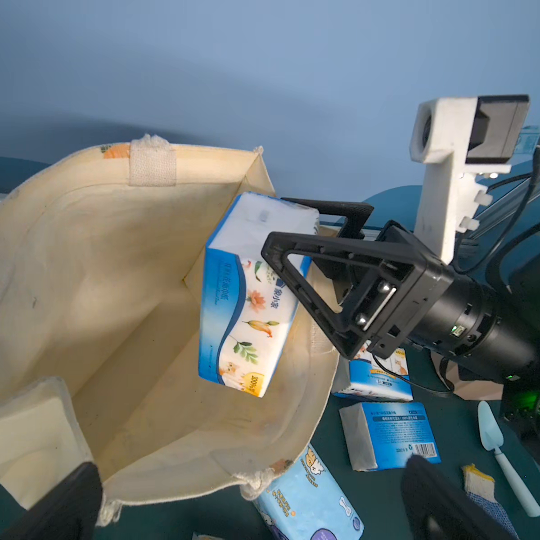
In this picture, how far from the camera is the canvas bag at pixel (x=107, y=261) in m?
0.32 m
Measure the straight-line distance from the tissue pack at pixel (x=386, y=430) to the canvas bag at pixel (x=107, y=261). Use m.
0.45 m
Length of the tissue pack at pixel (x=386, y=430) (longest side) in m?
0.14 m
